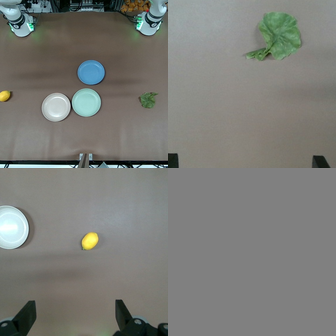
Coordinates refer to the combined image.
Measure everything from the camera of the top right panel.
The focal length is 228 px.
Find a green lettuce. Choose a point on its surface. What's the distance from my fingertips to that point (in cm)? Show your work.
Where the fingertips would meet: at (245, 166), depth ~ 16.4 cm
Green lettuce: at (277, 37), depth ~ 54.7 cm
Forward = object depth - fingertip depth = 54.7 - 16.4 = 38.3 cm
Right of the fingertips ~ 5.2 cm
Down from the fingertips ~ -16.6 cm
Straight-line distance = sqrt(forward**2 + right**2 + down**2) = sqrt(38.3**2 + 5.2**2 + (-16.6)**2) = 42.1 cm
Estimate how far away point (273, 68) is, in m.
0.571
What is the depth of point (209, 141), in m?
0.614
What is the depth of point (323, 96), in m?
0.585
